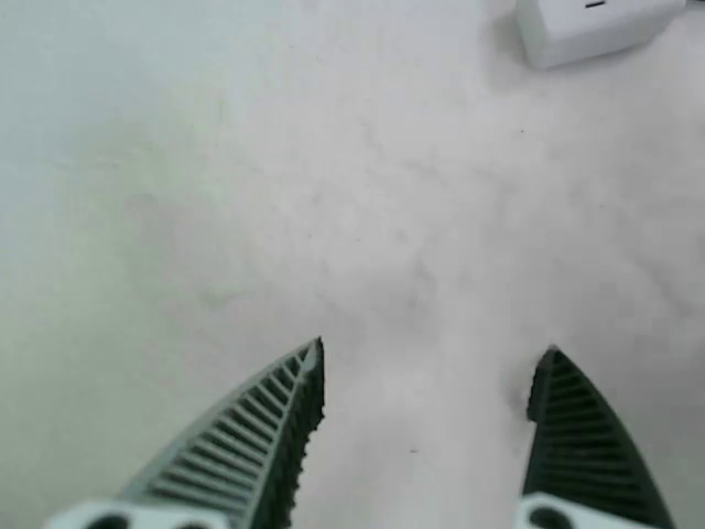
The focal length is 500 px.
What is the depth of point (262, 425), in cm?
9.4
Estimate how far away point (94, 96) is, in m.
0.212
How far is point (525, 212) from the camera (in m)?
0.178
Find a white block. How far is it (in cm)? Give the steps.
Position in the image: (596, 24)
Edge pixels: (520, 34), (658, 34)
Span in the image = 658 - 520 = 138 px
Real span ≈ 4.6 cm
Depth = focal length × real span / span in the image = 500 × 4.6 / 138 = 16.7 cm
